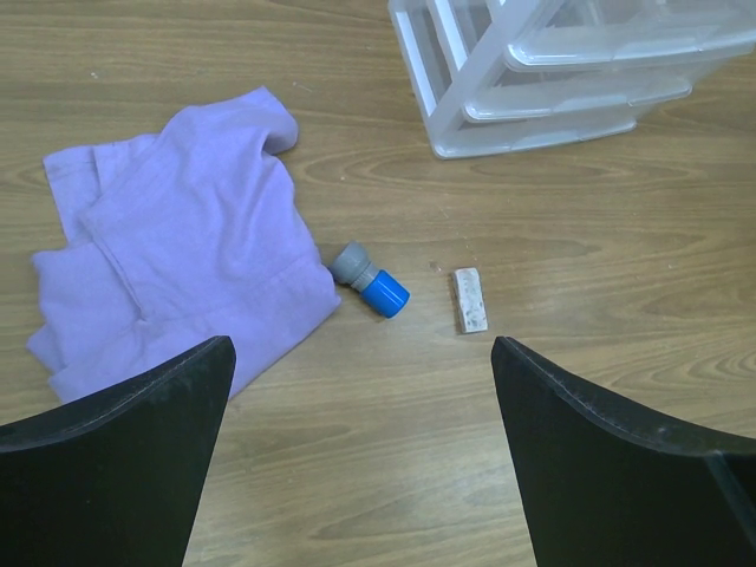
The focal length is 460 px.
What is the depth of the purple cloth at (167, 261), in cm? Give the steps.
Actual span ≈ 18.1 cm
Edges: (39, 293), (307, 227)
Span in the image = √((307 - 39)² + (293 - 227)²) = 276 px
Distance from the camera = focal length · actual span / span in the image = 460 · 18.1 / 276 = 30.2 cm
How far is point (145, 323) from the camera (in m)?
0.30
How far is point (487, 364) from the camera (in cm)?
39.7
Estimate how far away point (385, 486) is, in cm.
35.7
